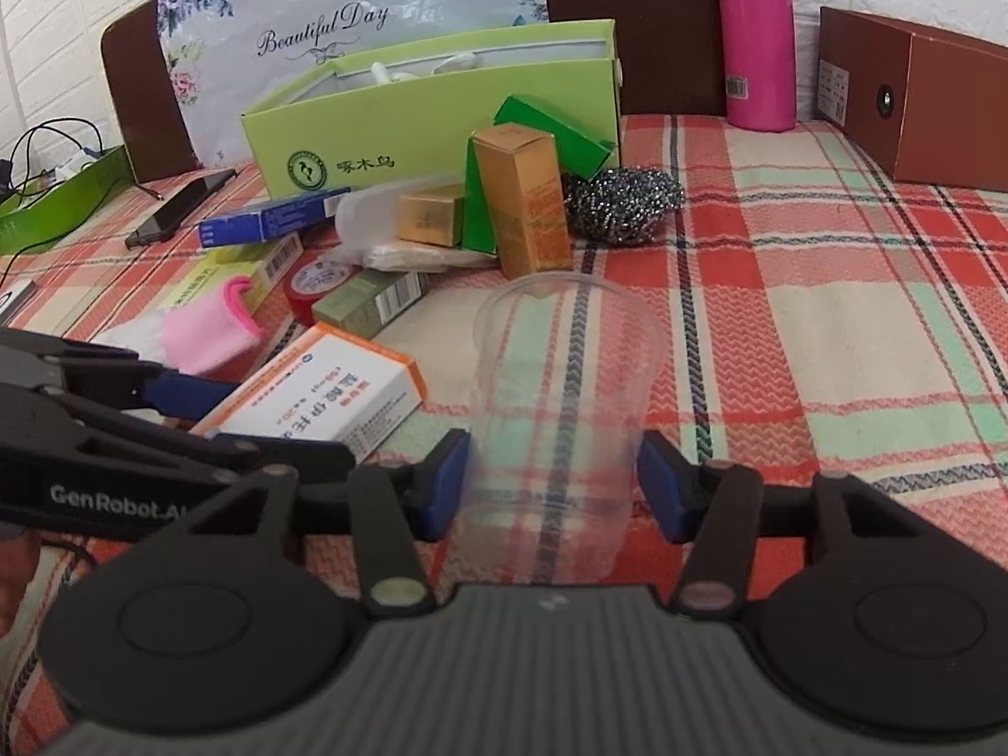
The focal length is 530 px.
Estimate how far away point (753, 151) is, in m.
0.358
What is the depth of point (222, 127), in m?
0.527
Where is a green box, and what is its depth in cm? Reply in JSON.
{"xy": [336, 127], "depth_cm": 32.7}
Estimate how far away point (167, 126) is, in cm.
53.0
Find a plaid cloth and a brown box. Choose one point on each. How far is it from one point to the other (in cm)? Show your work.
Plaid cloth: at (922, 341), depth ≈ 20.1 cm
Brown box: at (517, 160), depth ≈ 21.8 cm
Offset in the image plane ≈ 20.3 cm
Depth offset = 21.8 − 20.1 = 1.7 cm
Total distance = √(offset in the image plane² + depth offset²) = √(20.3² + 1.7²) = 20.4 cm
